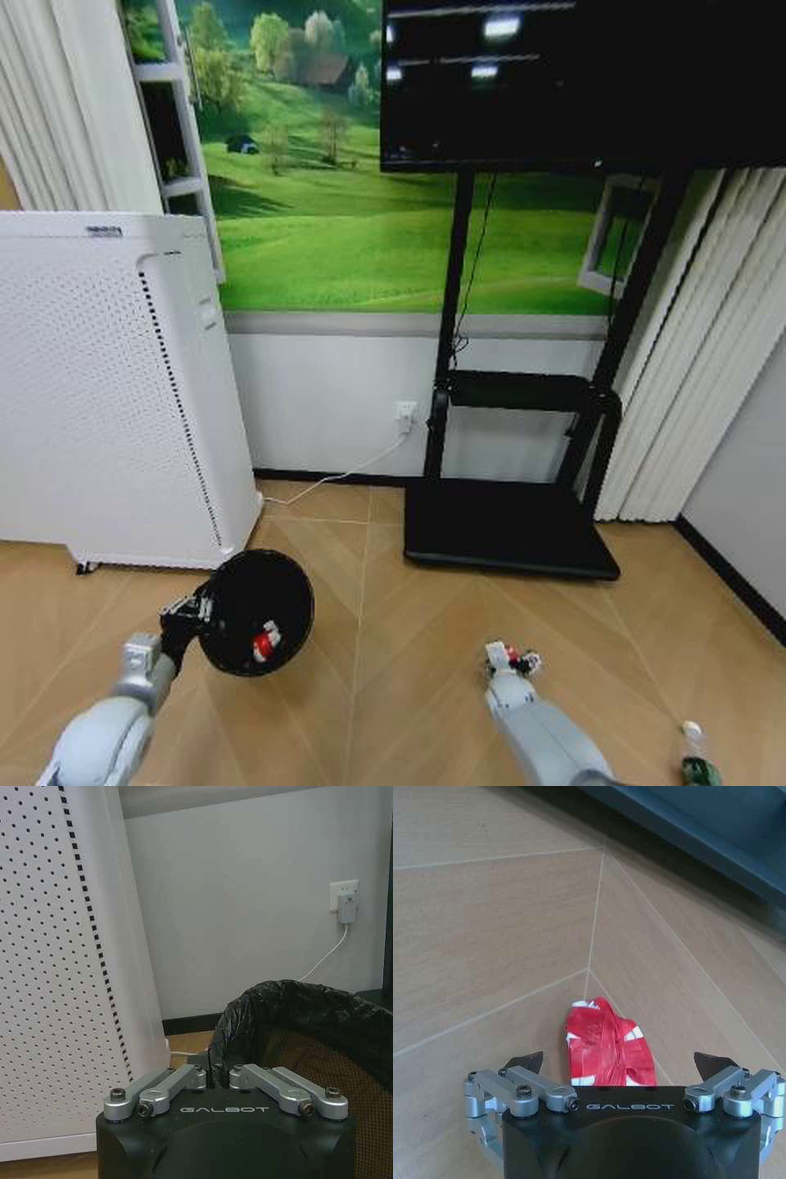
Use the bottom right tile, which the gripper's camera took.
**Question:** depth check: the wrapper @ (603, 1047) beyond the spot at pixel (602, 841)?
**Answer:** no

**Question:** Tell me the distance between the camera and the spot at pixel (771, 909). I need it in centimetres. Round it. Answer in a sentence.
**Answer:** In camera coordinates, the spot at pixel (771, 909) has a depth of 54 cm.

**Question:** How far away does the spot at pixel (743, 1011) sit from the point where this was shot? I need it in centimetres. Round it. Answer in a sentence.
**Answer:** Relative to the camera, the spot at pixel (743, 1011) sits at a depth of 37 cm.

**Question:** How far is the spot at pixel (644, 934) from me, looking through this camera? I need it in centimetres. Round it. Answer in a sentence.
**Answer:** The estimated depth of the spot at pixel (644, 934) from the camera is 35 cm.

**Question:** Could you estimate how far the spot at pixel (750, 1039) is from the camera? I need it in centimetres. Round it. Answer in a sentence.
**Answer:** The spot at pixel (750, 1039) lies at roughly 35 cm from the camera.

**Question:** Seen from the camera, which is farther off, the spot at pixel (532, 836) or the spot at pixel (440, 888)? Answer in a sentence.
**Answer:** Between the spot at pixel (532, 836) and the spot at pixel (440, 888), the one lying at greater depth is the spot at pixel (532, 836).

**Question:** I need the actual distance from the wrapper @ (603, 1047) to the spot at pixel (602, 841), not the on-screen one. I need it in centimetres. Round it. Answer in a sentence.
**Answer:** The 3D distance between the wrapper @ (603, 1047) and the spot at pixel (602, 841) comes to 29 cm.

